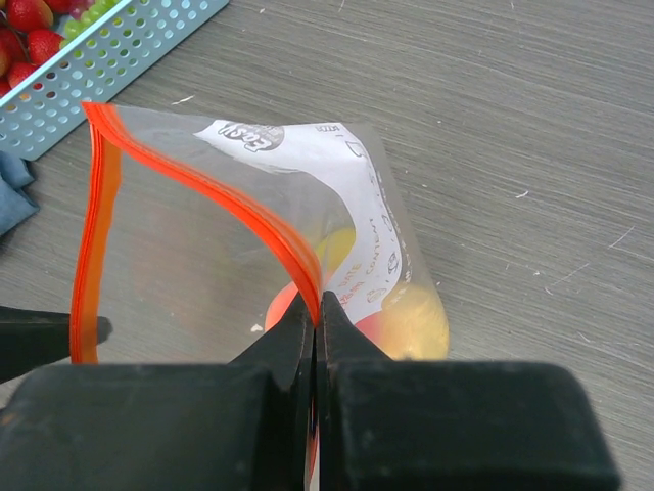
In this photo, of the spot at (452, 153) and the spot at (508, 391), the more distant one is the spot at (452, 153).
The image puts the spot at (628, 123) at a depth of 364 mm.
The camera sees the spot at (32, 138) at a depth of 381 mm.
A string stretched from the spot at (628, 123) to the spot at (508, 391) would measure 444 mm.
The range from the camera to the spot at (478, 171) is 371 mm.
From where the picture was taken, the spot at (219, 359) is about 372 mm away.
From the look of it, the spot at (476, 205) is 368 mm from the camera.
